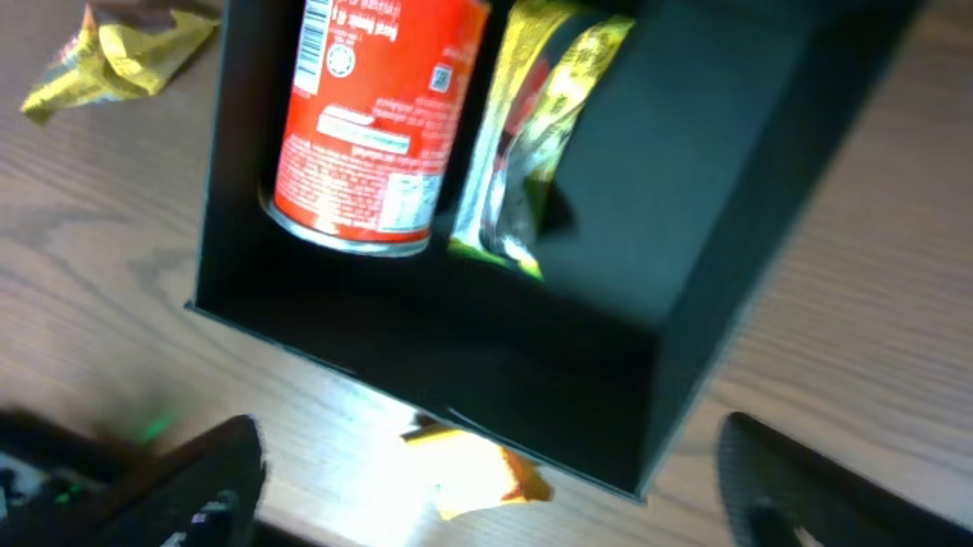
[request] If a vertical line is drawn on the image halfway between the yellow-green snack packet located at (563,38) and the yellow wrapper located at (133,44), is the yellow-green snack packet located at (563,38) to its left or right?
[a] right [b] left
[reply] a
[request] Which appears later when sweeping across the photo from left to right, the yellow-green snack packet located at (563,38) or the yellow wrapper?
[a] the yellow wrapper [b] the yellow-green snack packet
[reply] b
